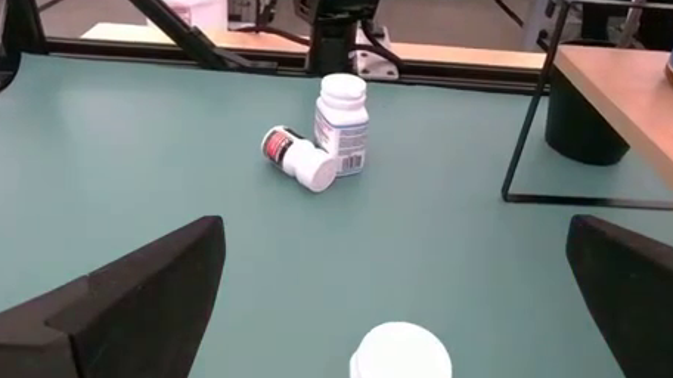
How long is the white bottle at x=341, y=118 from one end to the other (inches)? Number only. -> 4
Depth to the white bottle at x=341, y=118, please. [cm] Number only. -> 40
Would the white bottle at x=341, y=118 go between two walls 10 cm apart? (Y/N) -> Y
